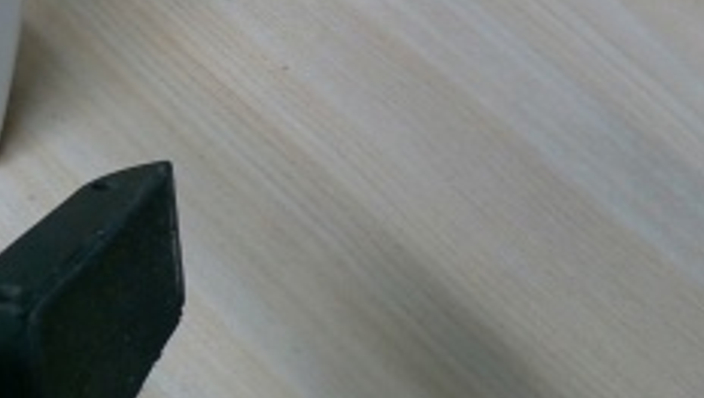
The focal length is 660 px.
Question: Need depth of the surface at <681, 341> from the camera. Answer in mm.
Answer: about 149 mm

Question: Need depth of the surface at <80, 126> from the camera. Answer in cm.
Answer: about 17 cm

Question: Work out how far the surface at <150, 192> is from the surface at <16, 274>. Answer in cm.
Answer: about 2 cm

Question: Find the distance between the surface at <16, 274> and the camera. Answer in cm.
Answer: about 7 cm

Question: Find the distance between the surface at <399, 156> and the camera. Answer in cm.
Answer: about 16 cm

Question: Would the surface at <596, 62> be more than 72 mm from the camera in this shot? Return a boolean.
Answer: true

